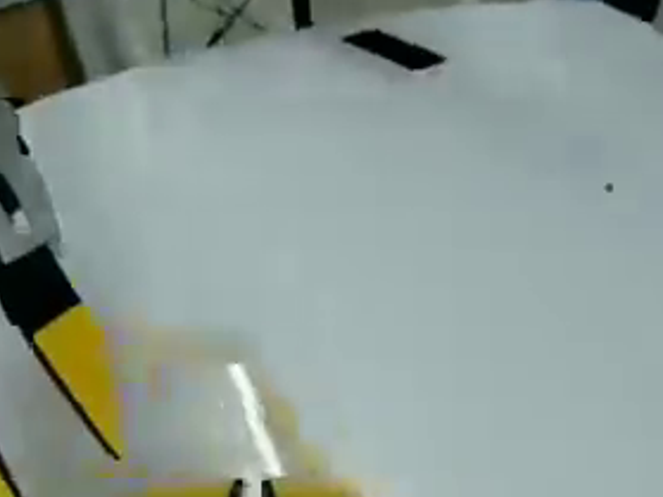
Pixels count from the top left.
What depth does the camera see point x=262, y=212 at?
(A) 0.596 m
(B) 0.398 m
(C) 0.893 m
B
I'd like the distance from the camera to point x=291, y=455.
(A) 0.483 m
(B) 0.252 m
B
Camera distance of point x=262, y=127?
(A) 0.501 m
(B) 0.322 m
A
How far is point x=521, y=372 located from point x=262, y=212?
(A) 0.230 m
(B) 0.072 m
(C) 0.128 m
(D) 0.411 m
A
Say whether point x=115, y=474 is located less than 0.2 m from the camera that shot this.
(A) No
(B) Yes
A
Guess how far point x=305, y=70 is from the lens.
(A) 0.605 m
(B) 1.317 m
A
